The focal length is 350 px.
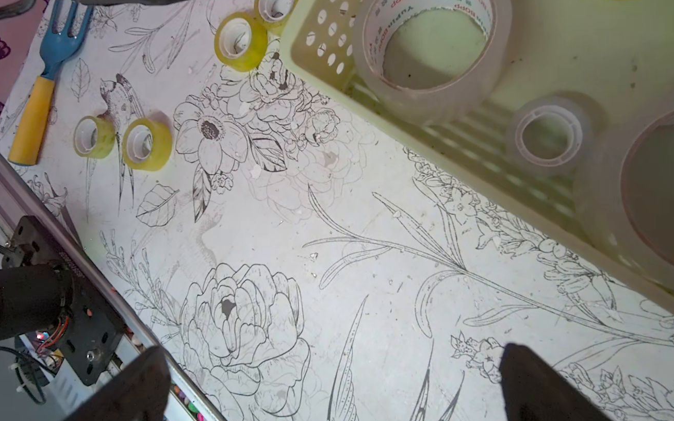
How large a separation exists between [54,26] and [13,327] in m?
0.33

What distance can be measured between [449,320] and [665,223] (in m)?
0.14

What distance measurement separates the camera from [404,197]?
0.858 feet

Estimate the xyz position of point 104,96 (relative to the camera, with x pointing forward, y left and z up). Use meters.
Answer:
(0.382, 0.264, 0.121)

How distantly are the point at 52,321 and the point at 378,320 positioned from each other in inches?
13.37

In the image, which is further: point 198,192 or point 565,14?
point 198,192

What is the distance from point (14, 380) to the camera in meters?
0.41

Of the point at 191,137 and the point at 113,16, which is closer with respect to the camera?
the point at 191,137

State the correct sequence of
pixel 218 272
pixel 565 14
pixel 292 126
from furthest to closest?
pixel 218 272, pixel 292 126, pixel 565 14

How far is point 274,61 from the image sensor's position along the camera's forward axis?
0.993 ft

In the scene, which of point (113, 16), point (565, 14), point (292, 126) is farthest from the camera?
point (113, 16)

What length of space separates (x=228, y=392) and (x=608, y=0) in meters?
0.40

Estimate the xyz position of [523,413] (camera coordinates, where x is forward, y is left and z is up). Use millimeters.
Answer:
(97, -49, -49)

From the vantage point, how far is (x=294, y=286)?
0.29 meters

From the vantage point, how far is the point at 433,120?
0.24 meters

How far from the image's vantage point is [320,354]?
0.938 ft

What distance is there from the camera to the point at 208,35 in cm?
33.1

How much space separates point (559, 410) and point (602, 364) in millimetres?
185

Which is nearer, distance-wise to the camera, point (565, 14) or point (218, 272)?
point (565, 14)

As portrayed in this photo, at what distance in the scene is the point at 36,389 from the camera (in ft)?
1.31

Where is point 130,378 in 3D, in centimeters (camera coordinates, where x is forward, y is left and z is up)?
(8.5, 4.8, -3.6)

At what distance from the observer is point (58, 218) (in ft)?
1.33

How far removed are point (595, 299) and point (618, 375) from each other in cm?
4.1
